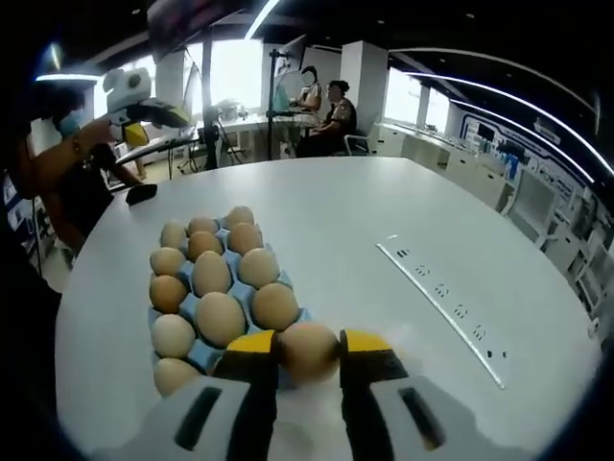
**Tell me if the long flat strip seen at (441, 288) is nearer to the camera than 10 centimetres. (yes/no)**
No

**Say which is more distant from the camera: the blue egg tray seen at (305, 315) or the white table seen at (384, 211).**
Looks like the white table.

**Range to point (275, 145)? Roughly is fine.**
It's about 201 centimetres away.

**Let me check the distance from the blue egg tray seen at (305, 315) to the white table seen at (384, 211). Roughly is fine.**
It's about 29 centimetres.

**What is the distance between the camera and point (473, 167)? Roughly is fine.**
About 158 centimetres from the camera.

